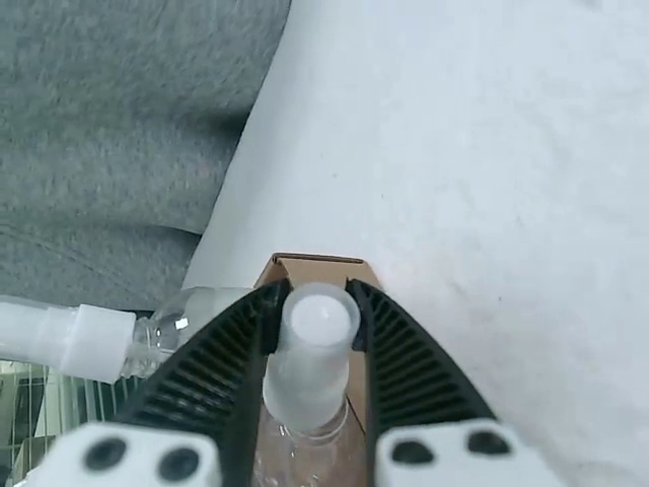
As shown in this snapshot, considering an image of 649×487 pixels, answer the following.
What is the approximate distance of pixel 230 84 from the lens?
352 mm

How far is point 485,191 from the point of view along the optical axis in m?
0.177

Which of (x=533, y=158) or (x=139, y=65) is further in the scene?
(x=139, y=65)

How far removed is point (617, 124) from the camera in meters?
0.142

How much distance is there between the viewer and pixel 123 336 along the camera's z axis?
15.0cm

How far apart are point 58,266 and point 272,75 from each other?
0.233 meters

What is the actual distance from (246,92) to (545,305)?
28.4cm

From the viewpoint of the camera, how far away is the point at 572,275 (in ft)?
0.485

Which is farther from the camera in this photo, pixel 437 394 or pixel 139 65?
pixel 139 65

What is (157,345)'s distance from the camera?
6.23 inches

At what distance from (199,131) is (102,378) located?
260 millimetres

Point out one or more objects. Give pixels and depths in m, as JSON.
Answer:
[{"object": "gray cloth", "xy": [113, 122], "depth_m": 0.327}, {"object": "cardboard box", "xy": [319, 266], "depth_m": 0.201}]

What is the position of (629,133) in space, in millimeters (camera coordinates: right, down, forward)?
(90, -34, 139)

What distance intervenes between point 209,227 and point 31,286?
148 mm

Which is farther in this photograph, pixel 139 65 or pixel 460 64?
pixel 139 65

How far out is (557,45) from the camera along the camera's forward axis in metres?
0.161

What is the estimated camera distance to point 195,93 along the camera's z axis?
344 millimetres

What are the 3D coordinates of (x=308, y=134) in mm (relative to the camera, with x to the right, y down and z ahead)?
(-16, -69, 287)
